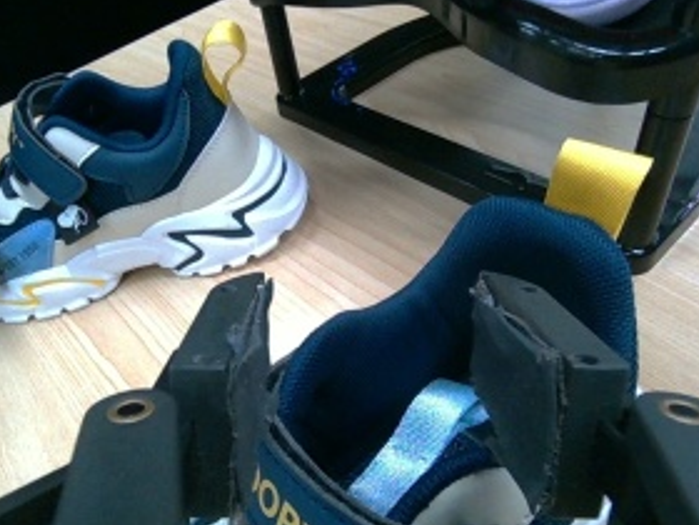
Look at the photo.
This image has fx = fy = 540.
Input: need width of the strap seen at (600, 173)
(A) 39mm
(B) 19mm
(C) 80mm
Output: (B)
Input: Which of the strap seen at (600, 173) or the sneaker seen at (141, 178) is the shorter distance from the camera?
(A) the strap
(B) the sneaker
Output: (A)
